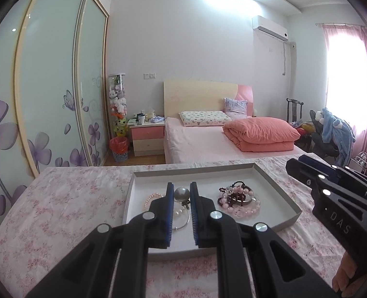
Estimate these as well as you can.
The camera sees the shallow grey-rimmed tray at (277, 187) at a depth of 28.6 centimetres.
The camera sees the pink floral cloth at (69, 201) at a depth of 25.8 centimetres.
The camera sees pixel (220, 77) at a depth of 210.4 centimetres.
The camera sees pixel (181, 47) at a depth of 183.3 centimetres.
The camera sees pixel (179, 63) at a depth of 192.8 centimetres.
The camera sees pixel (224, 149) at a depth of 126.4 centimetres.
